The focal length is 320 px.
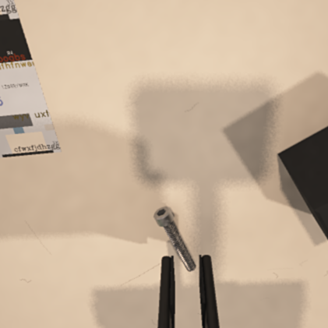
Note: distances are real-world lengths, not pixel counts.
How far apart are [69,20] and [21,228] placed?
110 mm

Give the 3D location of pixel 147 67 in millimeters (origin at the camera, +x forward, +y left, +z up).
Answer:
(130, 7, 39)

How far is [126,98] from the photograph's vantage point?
13.7 centimetres

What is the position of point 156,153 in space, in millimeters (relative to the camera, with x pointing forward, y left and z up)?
(149, 3, 5)

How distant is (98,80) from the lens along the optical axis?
0.436 ft

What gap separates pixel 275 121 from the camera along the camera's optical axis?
0.14 meters

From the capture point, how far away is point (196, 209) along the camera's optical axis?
16.5 cm

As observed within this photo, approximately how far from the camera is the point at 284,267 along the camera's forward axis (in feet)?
0.61

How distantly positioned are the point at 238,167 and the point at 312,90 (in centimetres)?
4.7

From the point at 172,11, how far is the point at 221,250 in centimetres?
12.6

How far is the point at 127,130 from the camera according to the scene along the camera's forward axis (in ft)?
0.47

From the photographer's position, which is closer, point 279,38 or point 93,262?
point 279,38

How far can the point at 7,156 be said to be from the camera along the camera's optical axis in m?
0.15

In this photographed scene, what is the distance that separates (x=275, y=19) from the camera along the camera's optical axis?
4.72 inches

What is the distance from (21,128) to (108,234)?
0.231ft
